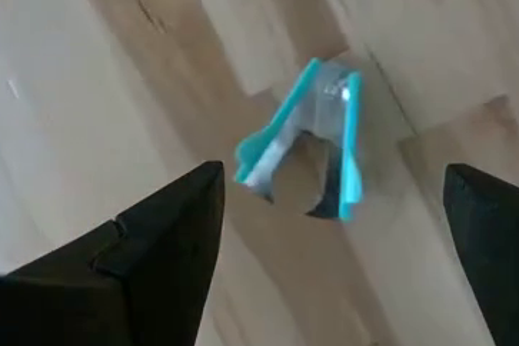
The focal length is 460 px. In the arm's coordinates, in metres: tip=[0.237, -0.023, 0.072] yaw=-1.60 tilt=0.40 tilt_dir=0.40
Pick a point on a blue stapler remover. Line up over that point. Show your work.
Blue stapler remover: pixel (319, 107)
Going straight down, the gripper lands at: (351, 171)
Offset right in the image ≈ -0.013 m
Offset up in the image ≈ 0.022 m
Image right, in the arm's axes = (cos(yaw), sin(yaw)) = (cos(-1.60), sin(-1.60)) = (-0.029, -1.000)
Image up, in the arm's axes = (-sin(yaw), cos(yaw)) = (1.000, -0.029)
Move = offset right × image right + offset up × image up = -0.013 × (-0.029, -1.000) + 0.022 × (1.000, -0.029) = (0.022, 0.012) m
New position = tip + move = (0.237, -0.023) + (0.022, 0.012) = (0.259, -0.011) m
Length of the move = √(0.022² + 0.012²) = 0.025 m
Lined up before moving (within 0.02 m)? 0.025 ≥ 0.02, so no
